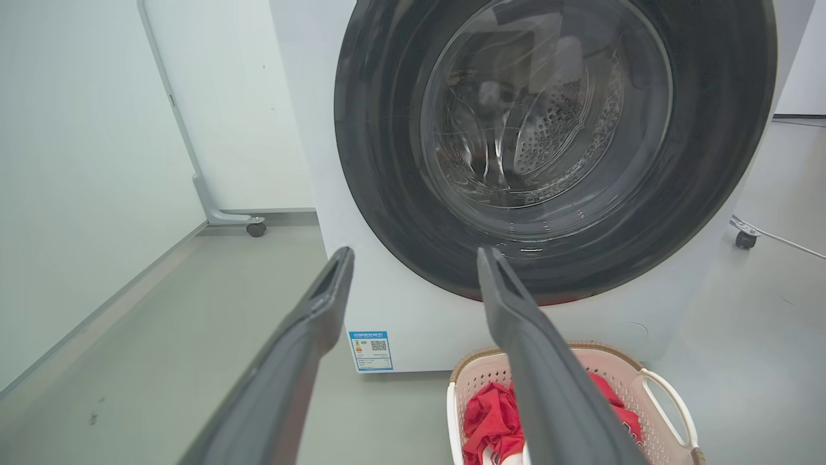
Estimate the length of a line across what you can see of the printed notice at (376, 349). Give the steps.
Real size: about 7.0 cm
Edge pixels: (354, 353), (389, 347)
Size in pixels = sqrt((389 - 354)^2 + (353 - 347)^2) = 36 px
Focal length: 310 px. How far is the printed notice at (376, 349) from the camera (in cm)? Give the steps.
Depth = focal length * real size / size in pixels = 310 * 7.0 / 36 = 60.3 cm
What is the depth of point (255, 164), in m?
0.953
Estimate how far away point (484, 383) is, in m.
0.523
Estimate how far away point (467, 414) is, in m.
0.498
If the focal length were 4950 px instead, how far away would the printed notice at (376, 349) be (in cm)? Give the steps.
Depth = focal length * real size / size in pixels = 4950 * 7.0 / 36 = 962.5 cm
